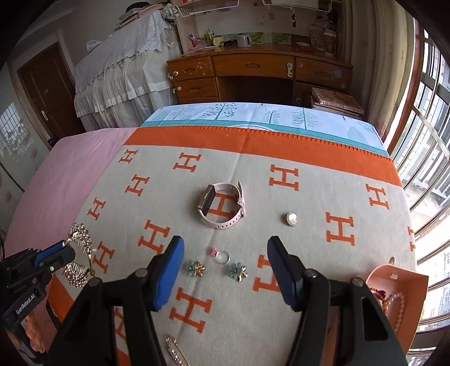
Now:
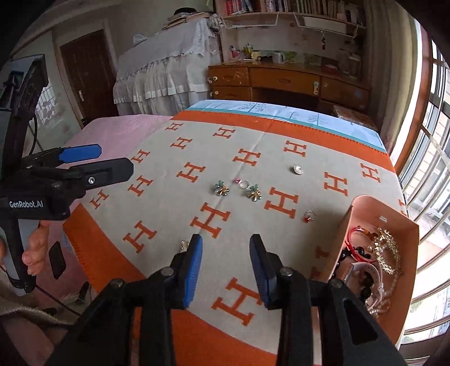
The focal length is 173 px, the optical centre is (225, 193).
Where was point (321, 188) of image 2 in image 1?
[323, 242]
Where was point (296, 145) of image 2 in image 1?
[284, 172]
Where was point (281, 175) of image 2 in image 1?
[270, 230]
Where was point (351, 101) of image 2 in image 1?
[331, 81]
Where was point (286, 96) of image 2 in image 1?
[257, 82]
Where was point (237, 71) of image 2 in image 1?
[199, 62]
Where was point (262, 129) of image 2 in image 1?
[237, 149]
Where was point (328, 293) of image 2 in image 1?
on the gripper
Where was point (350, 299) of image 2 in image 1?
on the gripper
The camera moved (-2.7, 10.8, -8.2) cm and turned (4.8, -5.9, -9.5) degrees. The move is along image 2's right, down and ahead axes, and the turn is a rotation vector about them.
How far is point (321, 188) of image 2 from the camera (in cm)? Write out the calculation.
Match in image 1: (323, 242)
Lens distortion: too large to triangulate
Depth ≈ 25.2 cm
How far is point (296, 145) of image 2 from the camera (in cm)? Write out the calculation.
Match in image 1: (284, 172)
Lens distortion: too large to triangulate
Depth ≈ 33.5 cm
